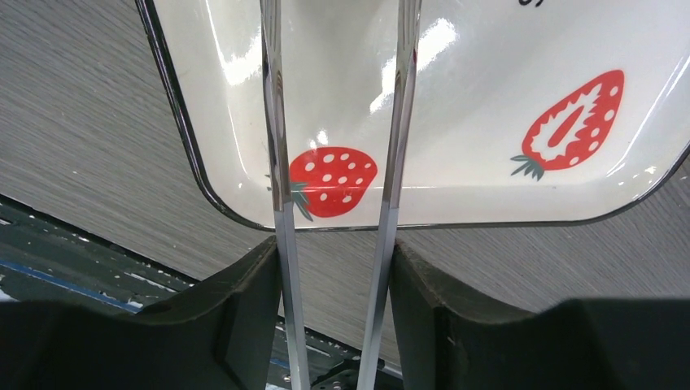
tool tip to the strawberry tray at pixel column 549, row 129 along axis	0.070 metres
the strawberry tray left/right of gripper	Right
